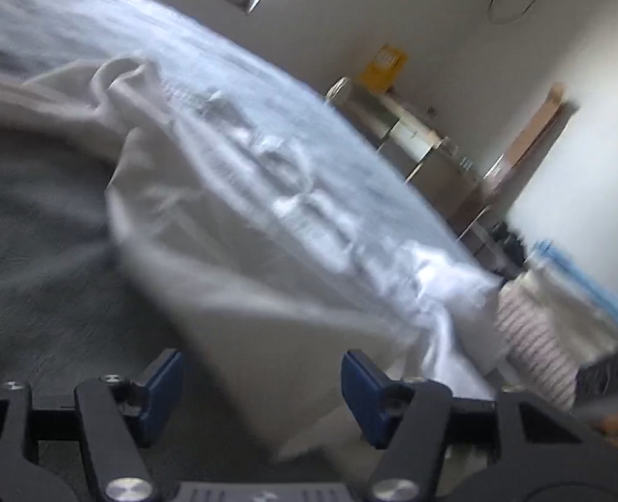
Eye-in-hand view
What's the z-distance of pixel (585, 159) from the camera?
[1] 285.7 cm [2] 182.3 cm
[2] 182.3 cm

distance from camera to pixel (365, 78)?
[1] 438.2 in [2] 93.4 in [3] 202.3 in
[2] 93.4 in

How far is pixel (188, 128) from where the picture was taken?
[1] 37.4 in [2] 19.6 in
[2] 19.6 in

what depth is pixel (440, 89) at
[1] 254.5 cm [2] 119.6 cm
[1] 254.5 cm

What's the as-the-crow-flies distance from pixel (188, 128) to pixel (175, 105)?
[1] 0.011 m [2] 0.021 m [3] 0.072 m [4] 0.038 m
[3] 0.072 m

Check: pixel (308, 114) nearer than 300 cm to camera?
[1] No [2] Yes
[2] Yes

